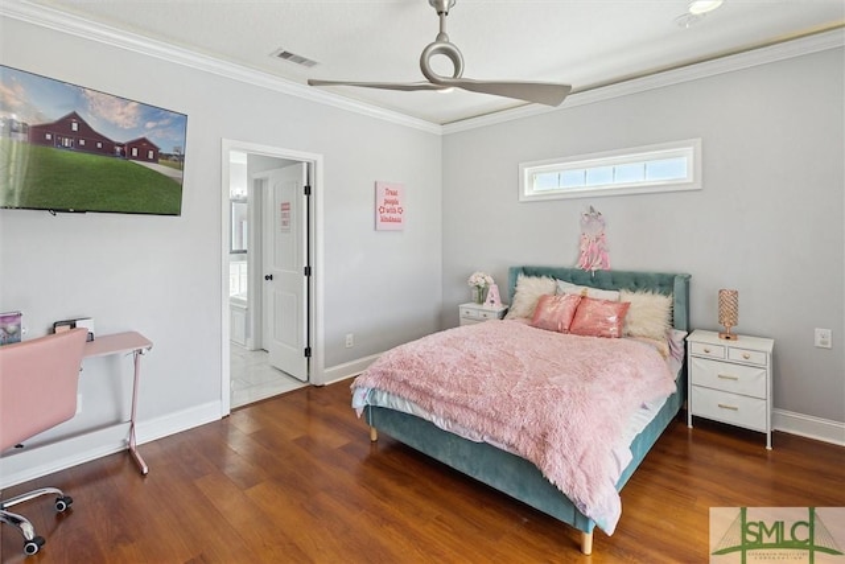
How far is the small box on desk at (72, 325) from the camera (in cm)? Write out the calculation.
Opposite edges: (52, 329), (94, 329)
True span ≈ 25.9 cm
Span in the image = 94 − 52 = 42 px
Focal length ≈ 420 px
Distance from the camera = focal length × true span ÷ span in the image = 420 × 25.9 ÷ 42 = 259.0 cm
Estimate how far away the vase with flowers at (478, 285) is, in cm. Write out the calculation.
Opposite edges: (480, 271), (480, 304)
True span ≈ 35.8 cm
Span in the image = 304 − 271 = 33 px
Distance from the camera = focal length × true span ÷ span in the image = 420 × 35.8 ÷ 33 = 455.6 cm
